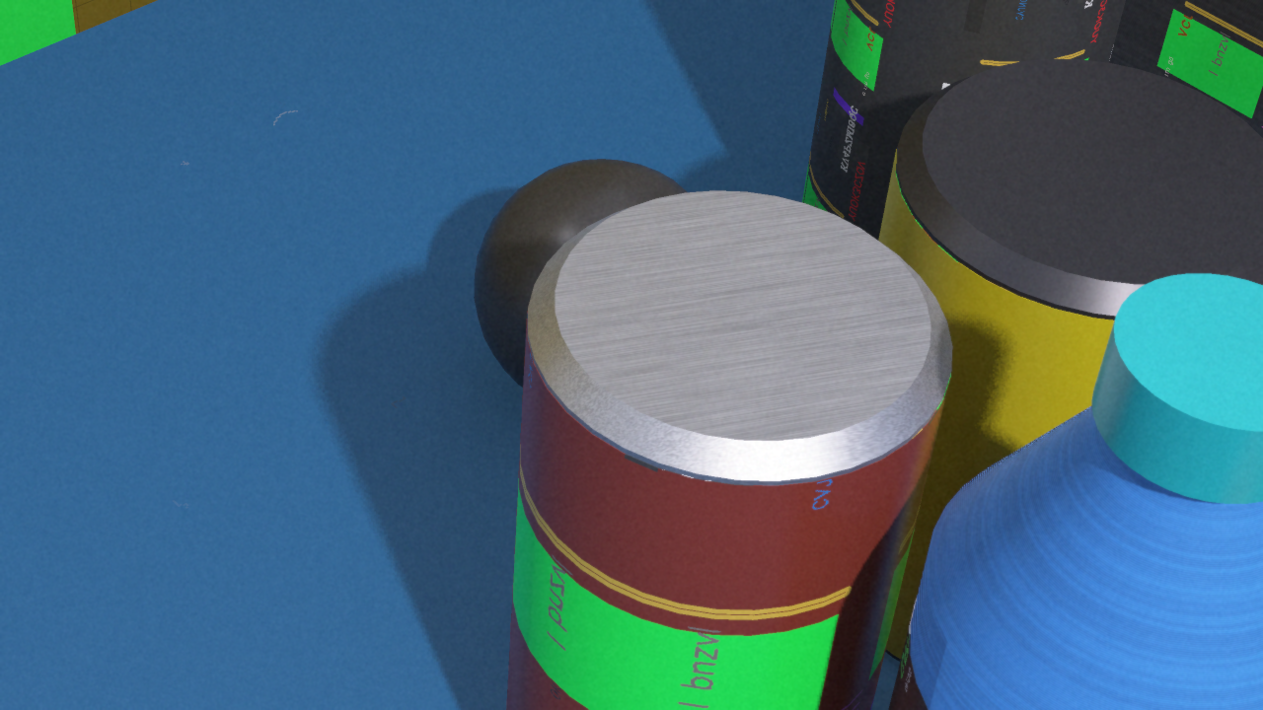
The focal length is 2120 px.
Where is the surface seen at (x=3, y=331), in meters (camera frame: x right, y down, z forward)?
(-0.144, -0.005, 0.487)

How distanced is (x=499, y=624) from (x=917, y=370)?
0.14 m

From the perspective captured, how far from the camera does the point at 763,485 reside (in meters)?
0.30

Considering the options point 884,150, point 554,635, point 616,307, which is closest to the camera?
point 616,307

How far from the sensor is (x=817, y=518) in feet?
1.02

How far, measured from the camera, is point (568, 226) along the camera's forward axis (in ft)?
1.46

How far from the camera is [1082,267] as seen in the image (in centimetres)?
35.8

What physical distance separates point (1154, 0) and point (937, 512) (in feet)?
0.65

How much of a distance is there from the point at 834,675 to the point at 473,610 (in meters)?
0.11

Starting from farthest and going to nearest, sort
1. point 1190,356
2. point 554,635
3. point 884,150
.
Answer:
point 884,150 > point 554,635 > point 1190,356

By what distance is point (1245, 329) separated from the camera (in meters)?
0.28

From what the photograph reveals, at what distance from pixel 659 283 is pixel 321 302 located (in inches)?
7.52

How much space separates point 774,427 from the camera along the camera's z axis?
306mm

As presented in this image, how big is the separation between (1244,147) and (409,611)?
188 mm

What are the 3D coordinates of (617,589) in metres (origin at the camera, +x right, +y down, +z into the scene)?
(-0.002, 0.036, 0.327)

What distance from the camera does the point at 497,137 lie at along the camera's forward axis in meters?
0.56

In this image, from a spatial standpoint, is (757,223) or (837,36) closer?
(757,223)

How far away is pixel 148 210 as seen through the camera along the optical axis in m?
0.52

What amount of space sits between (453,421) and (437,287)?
1.81 inches

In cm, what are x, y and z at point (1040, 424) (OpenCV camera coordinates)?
(7.2, 1.2, 37.4)

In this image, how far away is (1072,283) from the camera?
0.36 m

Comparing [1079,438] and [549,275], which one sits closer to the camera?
[1079,438]

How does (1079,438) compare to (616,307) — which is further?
(616,307)
